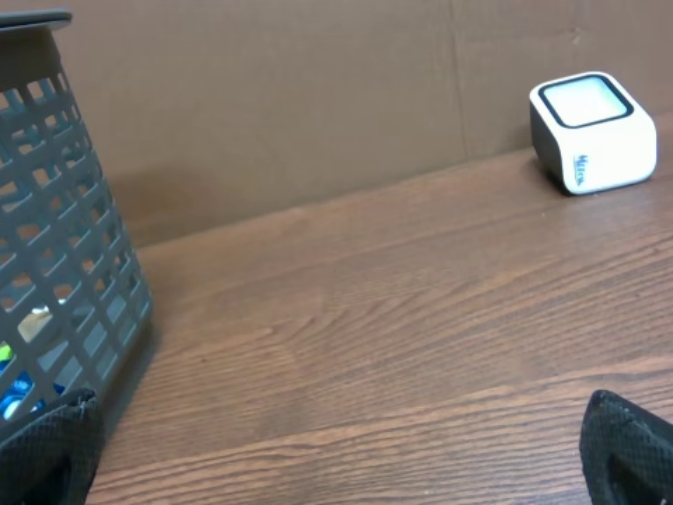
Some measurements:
* **the surface at x=34, y=275 to the surface at x=206, y=227 straight line (inches):** 15.2
* **sensor-to-surface at x=6, y=432 distance (inches):** 2.8
* **farther one between the surface at x=463, y=422 and the surface at x=365, y=119:** surface at x=365, y=119
* **camera range to the surface at x=206, y=227 (inches):** 26.1
